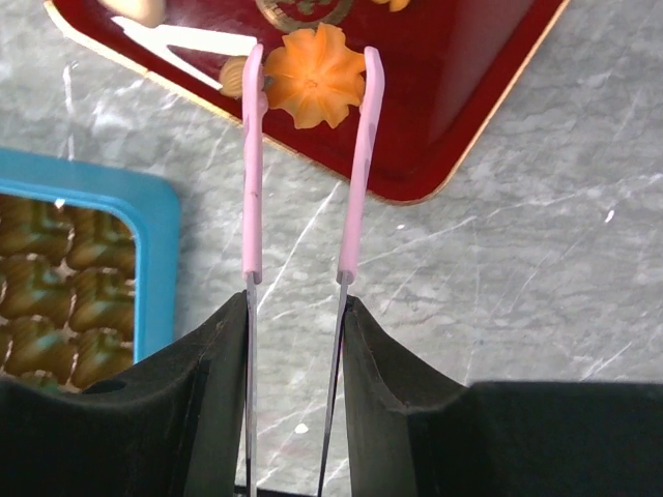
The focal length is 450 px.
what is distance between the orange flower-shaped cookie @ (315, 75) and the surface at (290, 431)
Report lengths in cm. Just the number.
27.7
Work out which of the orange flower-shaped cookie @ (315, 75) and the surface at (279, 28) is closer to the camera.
orange flower-shaped cookie @ (315, 75)
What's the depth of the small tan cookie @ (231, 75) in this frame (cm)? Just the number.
23.7
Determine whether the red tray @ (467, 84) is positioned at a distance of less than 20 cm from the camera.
no
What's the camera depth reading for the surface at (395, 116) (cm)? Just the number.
26.1
